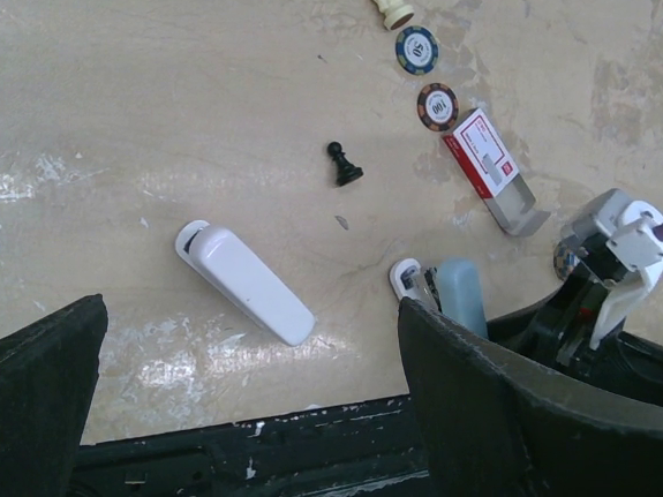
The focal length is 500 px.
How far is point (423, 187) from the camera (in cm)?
40.6
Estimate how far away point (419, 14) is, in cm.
40.4
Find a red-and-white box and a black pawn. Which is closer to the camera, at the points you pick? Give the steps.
Red-and-white box: pixel (484, 153), depth: about 40.9 cm
Black pawn: pixel (344, 164), depth: about 36.7 cm
Compare the depths: 36.7 < 40.9
Closer: black pawn
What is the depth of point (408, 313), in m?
0.136
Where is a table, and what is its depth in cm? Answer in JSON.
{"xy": [70, 117], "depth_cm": 31.2}
